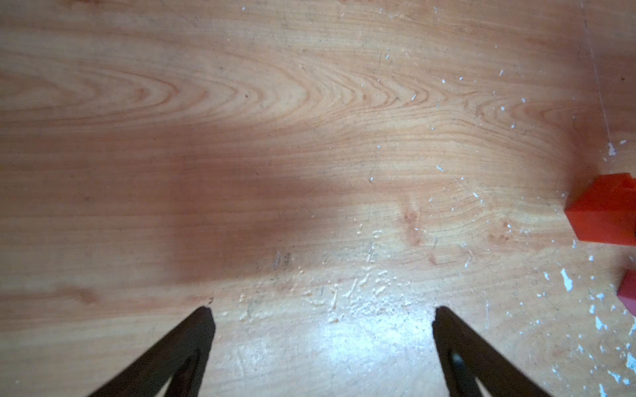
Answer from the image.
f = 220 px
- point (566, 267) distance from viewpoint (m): 0.200
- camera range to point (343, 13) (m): 0.171
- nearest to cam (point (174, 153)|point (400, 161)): point (174, 153)
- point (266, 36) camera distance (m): 0.156
